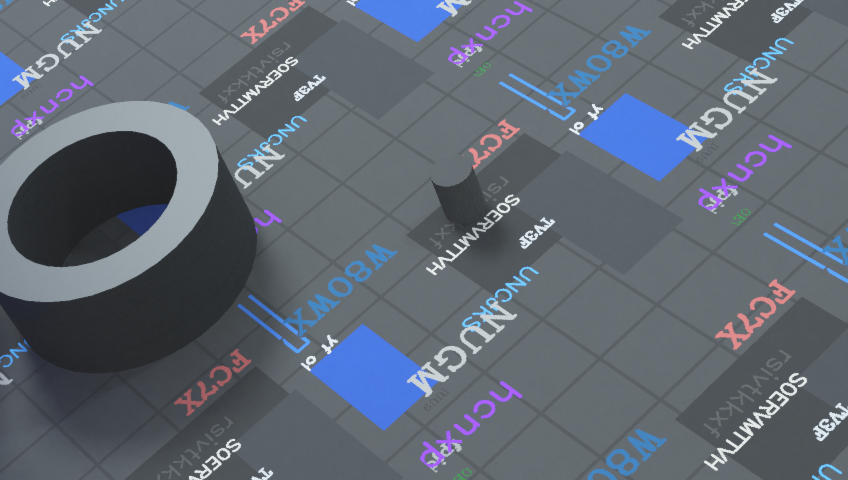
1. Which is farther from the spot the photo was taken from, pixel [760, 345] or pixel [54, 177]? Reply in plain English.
Pixel [54, 177], by depth.
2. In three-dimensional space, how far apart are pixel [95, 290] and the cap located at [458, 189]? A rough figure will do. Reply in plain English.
I get 152mm.
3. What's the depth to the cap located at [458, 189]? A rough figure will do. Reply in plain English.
I'd say 746mm.
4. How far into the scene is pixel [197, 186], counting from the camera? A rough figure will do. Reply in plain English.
Roughly 749mm from the viewpoint.
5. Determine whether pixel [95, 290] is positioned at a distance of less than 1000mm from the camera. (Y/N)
Y
